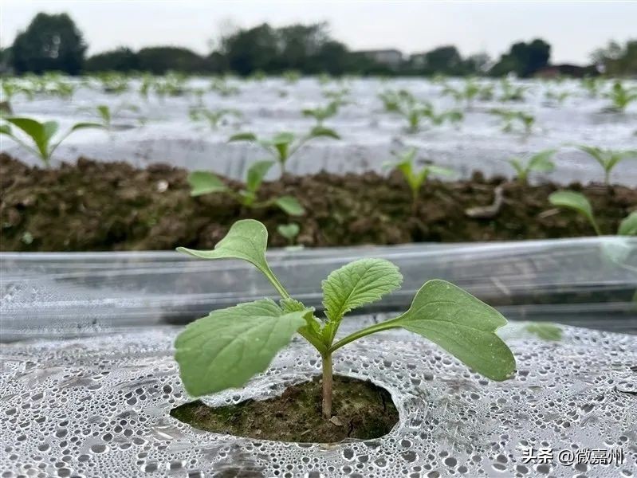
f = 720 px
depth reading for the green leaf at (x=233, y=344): 20.6cm
